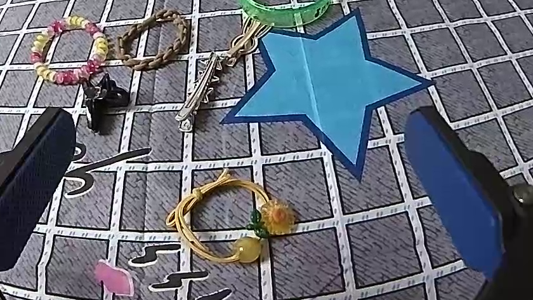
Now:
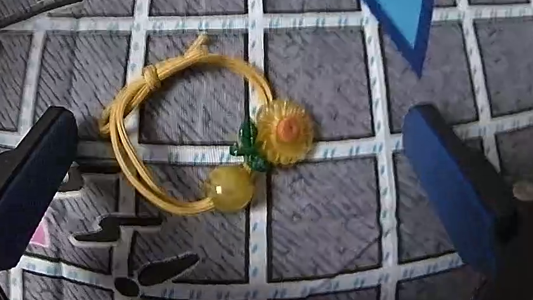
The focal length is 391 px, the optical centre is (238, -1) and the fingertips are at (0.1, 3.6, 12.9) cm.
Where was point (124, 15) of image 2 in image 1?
[176, 161]
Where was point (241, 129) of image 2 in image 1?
[251, 215]
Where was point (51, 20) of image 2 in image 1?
[128, 164]
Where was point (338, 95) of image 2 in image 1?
[308, 197]
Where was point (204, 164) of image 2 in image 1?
[231, 240]
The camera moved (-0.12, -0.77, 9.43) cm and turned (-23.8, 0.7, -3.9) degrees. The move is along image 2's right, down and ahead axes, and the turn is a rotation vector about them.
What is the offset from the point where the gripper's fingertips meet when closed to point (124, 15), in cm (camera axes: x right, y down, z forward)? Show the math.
Match in image 1: (176, 161)
Lens distortion: noticeable, but triangulation still works here
Without the rotation = (176, 161) rotated by (23.8, -0.7, 3.9) degrees = (171, -14)
Shift in x = 171 - 124 = 47 px
Pixels from centre = 171 - 238 = -67 px
Depth = (focal length · move right - pixels from centre · move ahead) / shift = (391 · (-0.12) - (-67) · 9.43) / 47 = (-46.92 - (-631.81)) / 47 = 584.89 / 47 = 12.4 cm
Right of the camera = (x - centre x) · depth / focal length = (124 - 238) · 12.4 / 391 = -3.6 cm
Down from the camera = (y - centre y) · depth / focal length = (15 - (-1)) · 12.4 / 391 = 0.5 cm
From the fingertips = (right, down, depth) - fingertips = (-3.6, 0.5, 12.4) - (0.1, 3.6, 12.9) = (-3.7, -3.1, -0.5) cm
Would the fingertips close on that exact spot? no
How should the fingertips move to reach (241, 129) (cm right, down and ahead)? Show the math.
Match in image 1: (251, 215)
Lens distortion: too large to triangulate
Estimated depth ≈ 11.3 cm
Right of the camera = (x - centre x) · depth / focal length = (241 - 238) · 11.3 / 391 = 0.1 cm
Down from the camera = (y - centre y) · depth / focal length = (129 - (-1)) · 11.3 / 391 = 3.8 cm
From the fingertips = (right, down, depth) - fingertips = (0.1, 3.8, 11.3) - (0.1, 3.6, 12.9) = (0.0, 0.2, -1.6) cm
Would the fingertips close on that exact spot? yes
